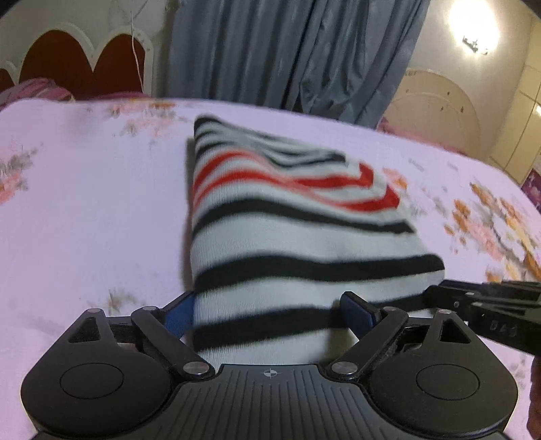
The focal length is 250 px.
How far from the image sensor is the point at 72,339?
0.065m

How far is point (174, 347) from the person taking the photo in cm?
7.1

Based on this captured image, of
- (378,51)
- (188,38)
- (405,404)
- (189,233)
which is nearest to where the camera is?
(405,404)

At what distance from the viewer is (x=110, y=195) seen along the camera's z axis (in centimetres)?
18.6

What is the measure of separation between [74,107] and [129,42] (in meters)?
1.082

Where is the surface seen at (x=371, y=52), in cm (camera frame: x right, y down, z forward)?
(58.3, -101.7, 107.3)

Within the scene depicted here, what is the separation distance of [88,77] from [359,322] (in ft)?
5.311

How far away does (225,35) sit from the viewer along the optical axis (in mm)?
1010

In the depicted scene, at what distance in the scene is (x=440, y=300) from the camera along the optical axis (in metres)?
0.156

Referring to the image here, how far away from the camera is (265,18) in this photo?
98.1cm

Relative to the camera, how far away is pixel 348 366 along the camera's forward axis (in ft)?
0.201

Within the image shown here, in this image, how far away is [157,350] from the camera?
69 millimetres

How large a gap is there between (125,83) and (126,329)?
1.493m

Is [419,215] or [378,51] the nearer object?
[419,215]

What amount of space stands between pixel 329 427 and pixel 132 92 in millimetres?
1552

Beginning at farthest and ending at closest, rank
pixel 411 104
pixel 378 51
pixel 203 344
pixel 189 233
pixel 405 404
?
1. pixel 411 104
2. pixel 378 51
3. pixel 189 233
4. pixel 203 344
5. pixel 405 404

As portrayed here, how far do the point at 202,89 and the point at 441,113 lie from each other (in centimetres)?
178.2

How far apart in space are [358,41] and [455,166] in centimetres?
102.4

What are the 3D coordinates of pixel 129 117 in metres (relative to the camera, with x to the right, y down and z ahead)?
(-0.202, -0.167, 0.300)

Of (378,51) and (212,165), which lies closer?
(212,165)

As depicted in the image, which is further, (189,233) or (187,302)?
(189,233)

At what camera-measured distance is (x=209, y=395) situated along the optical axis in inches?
1.99

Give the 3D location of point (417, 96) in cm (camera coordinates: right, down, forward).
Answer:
(108.4, -99.6, 141.5)
